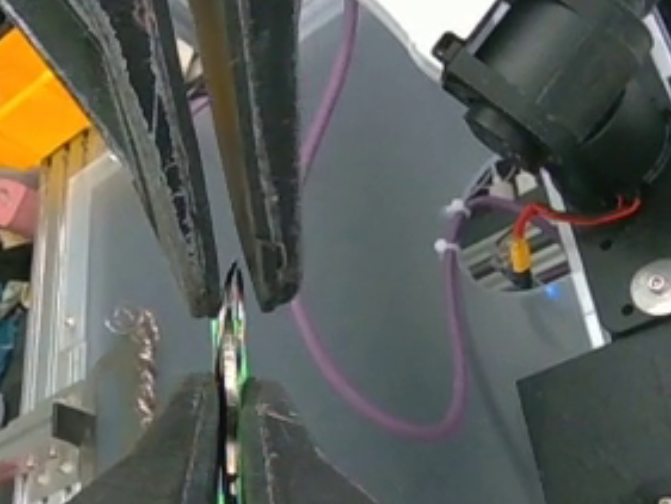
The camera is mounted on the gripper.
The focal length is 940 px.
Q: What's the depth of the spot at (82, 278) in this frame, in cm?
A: 83.4
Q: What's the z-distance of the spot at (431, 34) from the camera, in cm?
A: 42.3
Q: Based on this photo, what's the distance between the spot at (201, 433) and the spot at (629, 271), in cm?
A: 41.5
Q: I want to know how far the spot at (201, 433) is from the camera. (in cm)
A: 11.5
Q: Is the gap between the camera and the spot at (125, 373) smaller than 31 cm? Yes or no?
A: no
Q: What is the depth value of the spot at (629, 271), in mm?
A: 496
